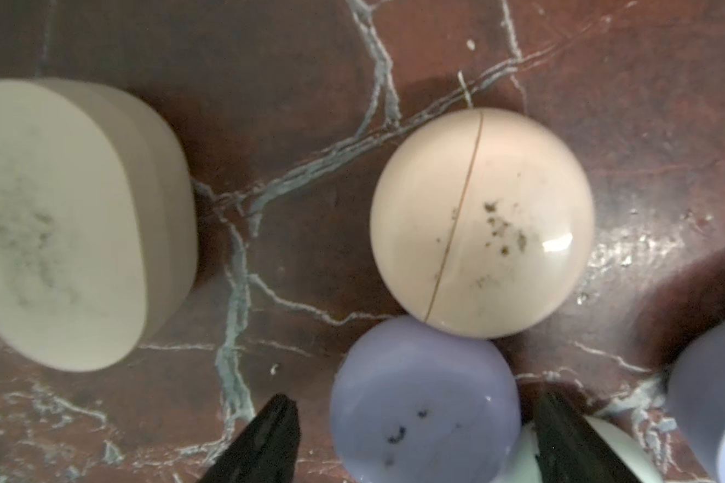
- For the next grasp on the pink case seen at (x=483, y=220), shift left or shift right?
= right
